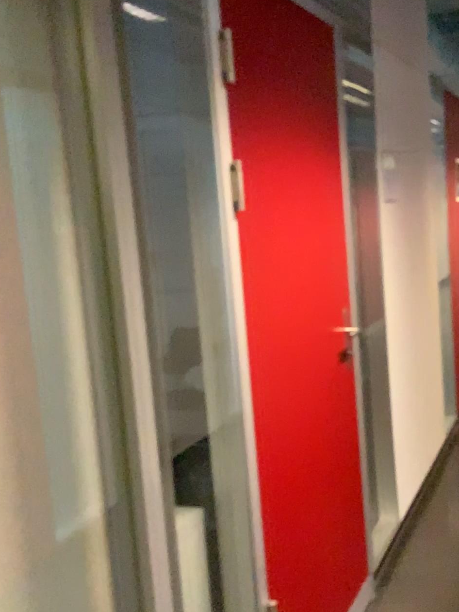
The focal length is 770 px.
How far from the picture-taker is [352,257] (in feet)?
10.0

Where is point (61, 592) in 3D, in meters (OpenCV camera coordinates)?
(-0.27, 0.46, 1.24)

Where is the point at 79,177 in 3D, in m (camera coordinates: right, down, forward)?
(-0.23, -0.20, 1.20)

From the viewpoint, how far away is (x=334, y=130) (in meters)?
2.66

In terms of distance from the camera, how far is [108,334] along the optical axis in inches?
48.0

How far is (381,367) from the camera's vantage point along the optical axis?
323cm

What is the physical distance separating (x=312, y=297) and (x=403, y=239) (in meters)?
1.30

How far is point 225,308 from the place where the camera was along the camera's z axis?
186 centimetres

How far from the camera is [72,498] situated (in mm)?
1277

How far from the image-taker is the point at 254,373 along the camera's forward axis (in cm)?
195

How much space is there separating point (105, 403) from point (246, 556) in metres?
0.84

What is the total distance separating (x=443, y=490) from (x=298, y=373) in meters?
1.97

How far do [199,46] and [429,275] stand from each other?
2.63 metres

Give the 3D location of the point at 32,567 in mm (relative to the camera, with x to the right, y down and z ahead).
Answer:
(-298, 396, 1179)

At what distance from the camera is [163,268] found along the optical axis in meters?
1.91

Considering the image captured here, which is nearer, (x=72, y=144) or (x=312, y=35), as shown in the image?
(x=72, y=144)

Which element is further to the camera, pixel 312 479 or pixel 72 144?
pixel 312 479

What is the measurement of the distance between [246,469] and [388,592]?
4.39ft

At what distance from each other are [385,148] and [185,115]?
5.44ft

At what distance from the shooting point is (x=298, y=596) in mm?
2219
